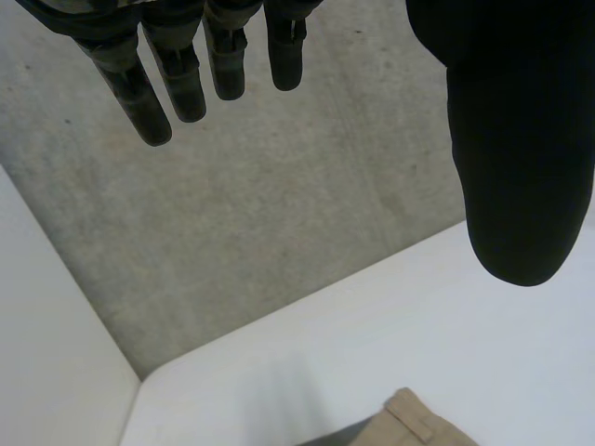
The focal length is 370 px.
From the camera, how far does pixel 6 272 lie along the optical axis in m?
0.51

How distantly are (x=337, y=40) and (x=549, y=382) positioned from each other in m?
0.59

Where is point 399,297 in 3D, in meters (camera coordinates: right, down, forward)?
(0.169, 0.120, 0.610)

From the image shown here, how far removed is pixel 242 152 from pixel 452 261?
421 mm

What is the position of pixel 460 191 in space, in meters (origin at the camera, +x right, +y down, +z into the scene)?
(0.341, -0.072, 0.764)

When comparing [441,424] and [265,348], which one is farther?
[265,348]

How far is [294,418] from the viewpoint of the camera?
45.3cm

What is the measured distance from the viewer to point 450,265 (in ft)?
2.08

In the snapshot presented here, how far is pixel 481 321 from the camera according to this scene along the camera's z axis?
0.49 m

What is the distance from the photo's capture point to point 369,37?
0.66 meters

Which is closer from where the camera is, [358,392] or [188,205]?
[358,392]

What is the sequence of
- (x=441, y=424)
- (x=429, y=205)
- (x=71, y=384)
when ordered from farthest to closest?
1. (x=429, y=205)
2. (x=71, y=384)
3. (x=441, y=424)

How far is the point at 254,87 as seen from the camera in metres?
0.64

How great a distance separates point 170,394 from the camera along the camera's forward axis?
1.988ft

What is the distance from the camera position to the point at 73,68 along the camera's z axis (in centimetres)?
57.9

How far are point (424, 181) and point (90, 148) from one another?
2.037 feet

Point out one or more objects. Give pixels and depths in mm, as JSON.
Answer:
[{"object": "shorts", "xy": [417, 424], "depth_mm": 381}]

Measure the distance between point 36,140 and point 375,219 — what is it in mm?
614
